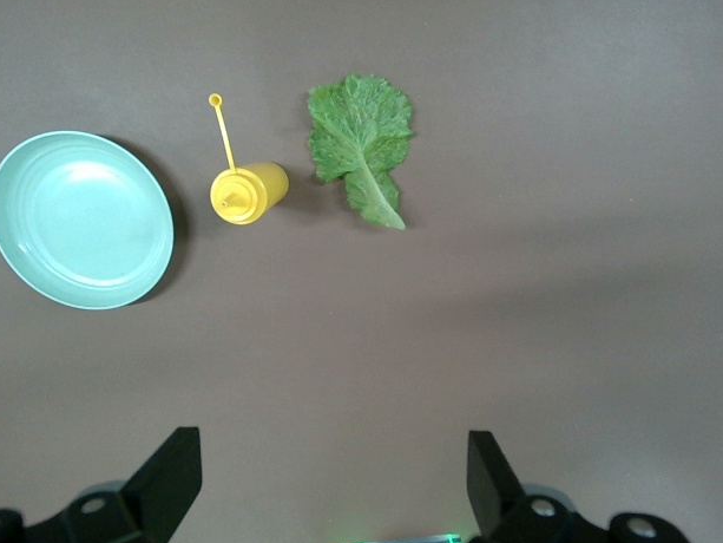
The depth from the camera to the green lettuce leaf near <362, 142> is 19.2 in.
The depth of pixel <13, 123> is 19.7 in.
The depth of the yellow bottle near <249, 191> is 14.7 in.
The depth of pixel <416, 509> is 25.2 in.
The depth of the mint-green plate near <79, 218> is 20.6 in.
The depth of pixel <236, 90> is 19.4 in.
